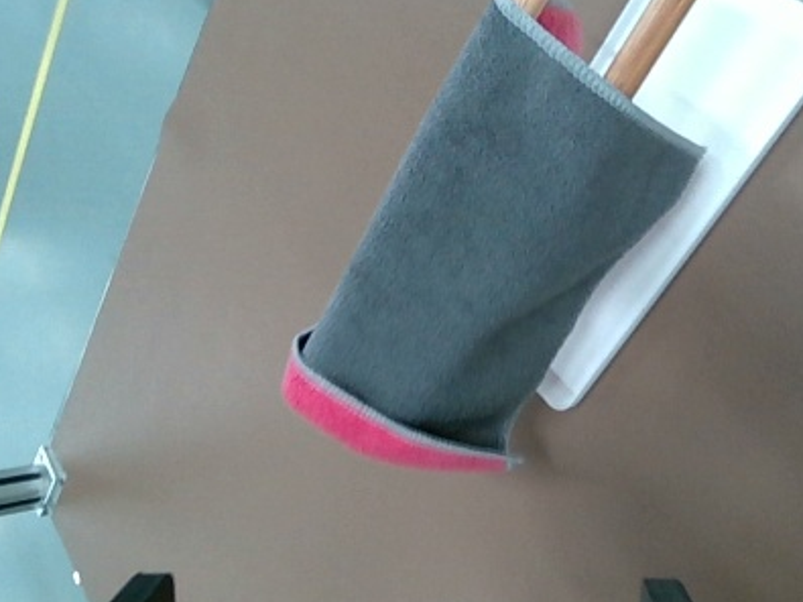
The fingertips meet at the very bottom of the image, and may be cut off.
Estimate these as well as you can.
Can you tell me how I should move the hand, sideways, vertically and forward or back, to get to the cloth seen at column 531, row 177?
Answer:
Right by 1.5 in, up by 3.7 in, forward by 6.5 in.
